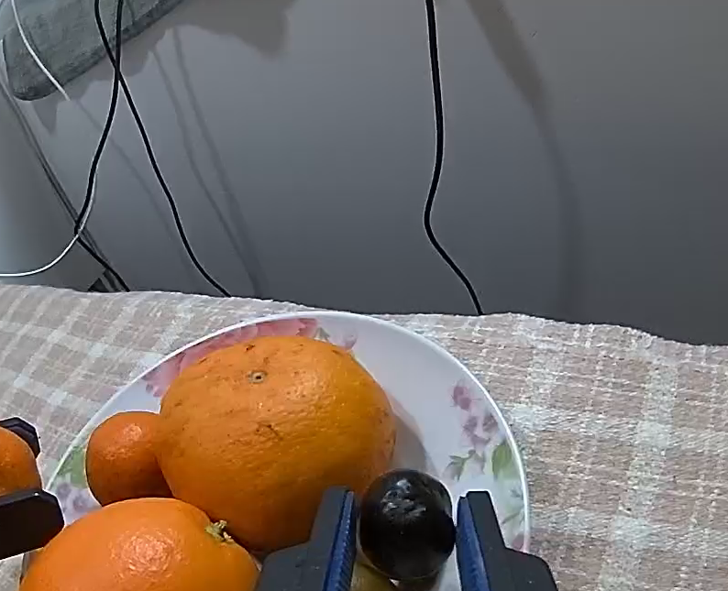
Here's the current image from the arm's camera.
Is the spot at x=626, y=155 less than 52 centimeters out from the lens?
Yes.
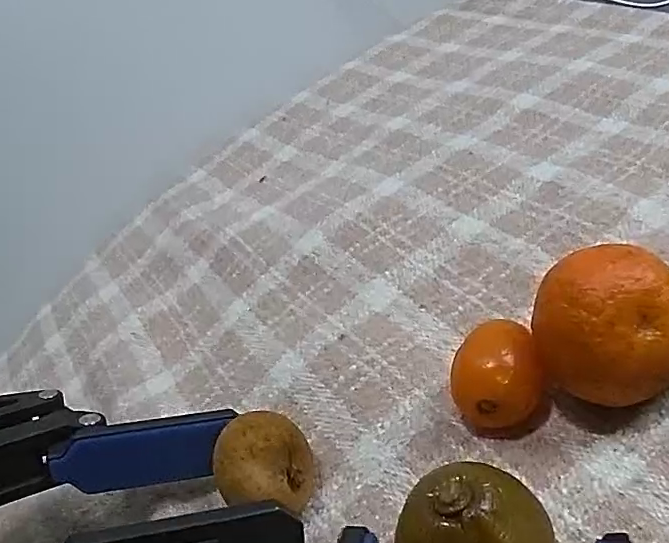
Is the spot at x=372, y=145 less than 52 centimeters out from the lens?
Yes.
